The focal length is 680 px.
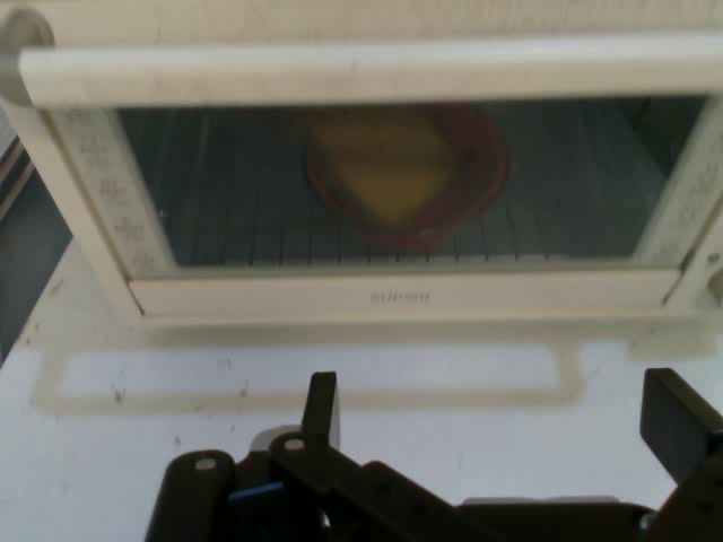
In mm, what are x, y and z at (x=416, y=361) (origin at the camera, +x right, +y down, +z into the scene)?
(42, 71, 526)

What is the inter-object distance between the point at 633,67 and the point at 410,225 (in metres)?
0.20

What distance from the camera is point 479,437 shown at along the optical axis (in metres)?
0.48

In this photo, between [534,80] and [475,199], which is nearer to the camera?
[534,80]

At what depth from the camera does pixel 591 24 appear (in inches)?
12.32

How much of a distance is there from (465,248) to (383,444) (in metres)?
0.15

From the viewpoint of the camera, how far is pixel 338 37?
316 mm

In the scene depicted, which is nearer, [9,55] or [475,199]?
[9,55]

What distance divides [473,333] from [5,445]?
0.35 m

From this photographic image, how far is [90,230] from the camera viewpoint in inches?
16.62

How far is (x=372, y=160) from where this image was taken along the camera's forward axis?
423mm

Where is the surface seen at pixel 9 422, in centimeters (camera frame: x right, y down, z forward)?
(-25.9, 11.2, 50.7)

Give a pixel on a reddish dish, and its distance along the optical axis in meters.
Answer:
(407, 169), 0.429 meters

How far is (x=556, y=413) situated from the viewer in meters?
0.49

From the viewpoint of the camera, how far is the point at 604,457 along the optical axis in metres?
0.47

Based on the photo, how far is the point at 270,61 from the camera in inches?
11.05

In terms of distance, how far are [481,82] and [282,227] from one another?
0.693ft
